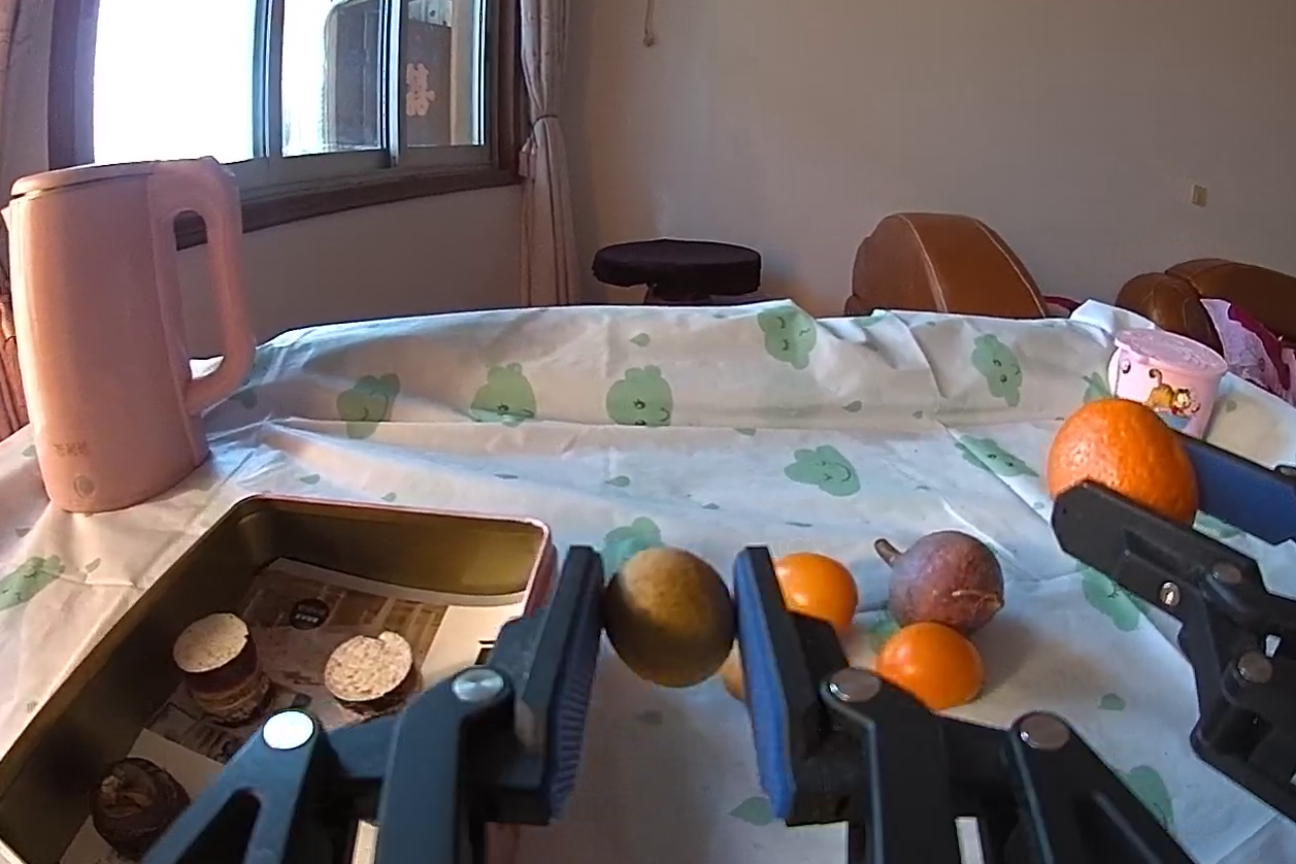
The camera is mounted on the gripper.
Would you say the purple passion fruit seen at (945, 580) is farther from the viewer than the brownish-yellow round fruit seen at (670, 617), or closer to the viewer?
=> Farther
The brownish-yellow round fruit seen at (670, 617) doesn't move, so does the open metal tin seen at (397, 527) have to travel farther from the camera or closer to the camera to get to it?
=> Closer
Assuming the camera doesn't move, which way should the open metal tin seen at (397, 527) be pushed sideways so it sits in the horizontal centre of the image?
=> Right
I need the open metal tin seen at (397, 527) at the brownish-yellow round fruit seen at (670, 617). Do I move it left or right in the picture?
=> Right
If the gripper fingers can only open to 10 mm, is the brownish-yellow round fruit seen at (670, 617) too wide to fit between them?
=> Yes
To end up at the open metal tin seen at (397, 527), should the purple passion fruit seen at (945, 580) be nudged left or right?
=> Left
